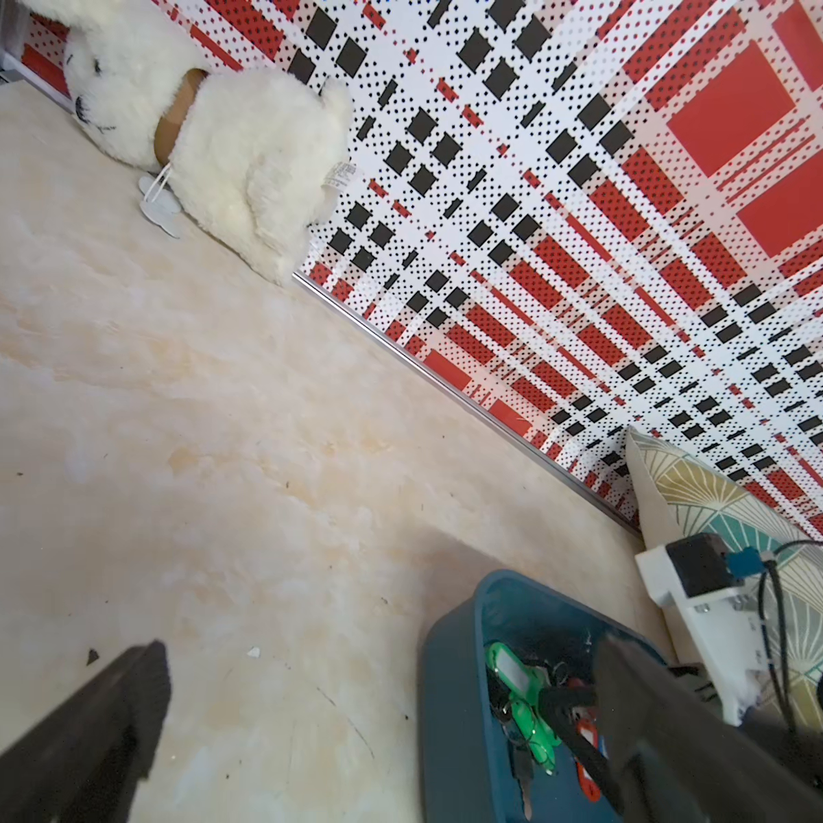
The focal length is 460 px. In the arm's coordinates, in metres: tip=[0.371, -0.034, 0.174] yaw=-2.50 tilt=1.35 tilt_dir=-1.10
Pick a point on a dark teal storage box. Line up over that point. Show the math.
Dark teal storage box: pixel (519, 612)
Spot straight below the gripper: (127, 802)
Error right in the picture: about 0.220 m
Error up in the picture: about 0.117 m
Picture right, in the arm's axes = (cos(yaw), sin(yaw)) = (cos(-2.50), sin(-2.50)) = (-0.801, -0.598)
Picture up, in the arm's axes = (-sin(yaw), cos(yaw)) = (0.598, -0.801)
Move = error right * picture right + error up * picture up = 0.220 * (-0.801, -0.598) + 0.117 * (0.598, -0.801) = (-0.106, -0.225) m
New position = tip + move = (0.371, -0.034) + (-0.106, -0.225) = (0.265, -0.259) m
Distance to move = sqrt((-0.106)^2 + (-0.225)^2) = 0.249 m
Lined up already (within 0.02 m)? 0.249 >= 0.02, so no
